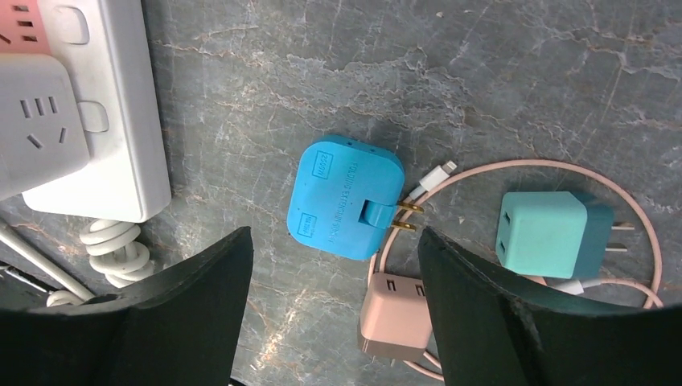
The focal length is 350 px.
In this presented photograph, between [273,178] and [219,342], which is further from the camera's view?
[273,178]

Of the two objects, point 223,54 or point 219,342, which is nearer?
point 219,342

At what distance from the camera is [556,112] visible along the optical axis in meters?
0.172

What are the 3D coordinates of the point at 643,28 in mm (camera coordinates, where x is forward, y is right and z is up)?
(154, 135, 74)

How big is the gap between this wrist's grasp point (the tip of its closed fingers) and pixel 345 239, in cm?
5.0

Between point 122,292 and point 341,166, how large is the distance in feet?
0.394

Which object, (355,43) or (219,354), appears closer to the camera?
(219,354)

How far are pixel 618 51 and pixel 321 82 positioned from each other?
0.140 m

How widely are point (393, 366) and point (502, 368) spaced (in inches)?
7.88

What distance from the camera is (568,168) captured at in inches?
7.06

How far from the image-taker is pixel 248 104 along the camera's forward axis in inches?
7.58

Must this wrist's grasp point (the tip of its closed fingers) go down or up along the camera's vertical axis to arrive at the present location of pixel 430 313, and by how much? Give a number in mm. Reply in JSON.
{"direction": "down", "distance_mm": 29}

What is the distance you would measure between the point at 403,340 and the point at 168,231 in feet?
0.552

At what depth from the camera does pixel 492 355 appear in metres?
0.079

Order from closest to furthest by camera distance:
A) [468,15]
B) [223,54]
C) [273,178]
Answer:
[468,15] < [223,54] < [273,178]

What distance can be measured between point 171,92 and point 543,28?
0.636ft

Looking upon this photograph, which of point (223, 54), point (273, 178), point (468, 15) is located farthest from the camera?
point (273, 178)

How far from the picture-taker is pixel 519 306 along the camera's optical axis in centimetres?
6.9

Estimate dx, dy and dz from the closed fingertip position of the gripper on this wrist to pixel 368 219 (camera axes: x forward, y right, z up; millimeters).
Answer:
(44, 18, 3)

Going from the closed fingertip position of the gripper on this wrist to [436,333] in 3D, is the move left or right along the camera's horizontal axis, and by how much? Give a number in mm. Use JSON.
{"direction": "right", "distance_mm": 36}

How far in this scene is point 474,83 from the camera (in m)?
0.172

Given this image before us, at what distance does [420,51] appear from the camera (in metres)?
0.170

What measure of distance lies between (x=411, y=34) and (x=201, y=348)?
0.158 metres

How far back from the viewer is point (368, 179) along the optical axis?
18.3 cm

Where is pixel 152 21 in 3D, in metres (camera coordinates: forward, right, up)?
(0.182, -0.099, 0.092)

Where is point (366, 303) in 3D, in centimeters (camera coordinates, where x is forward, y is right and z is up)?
(21.0, 1.6, -6.6)

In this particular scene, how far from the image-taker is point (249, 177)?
0.210 meters
